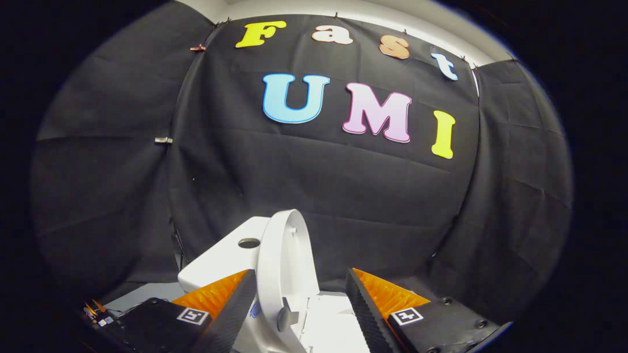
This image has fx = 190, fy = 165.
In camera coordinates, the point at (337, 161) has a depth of 35.5 inches.
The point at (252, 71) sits 33.7 inches from the camera.
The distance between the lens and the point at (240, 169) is 35.5 inches.
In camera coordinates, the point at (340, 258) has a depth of 38.0 inches.
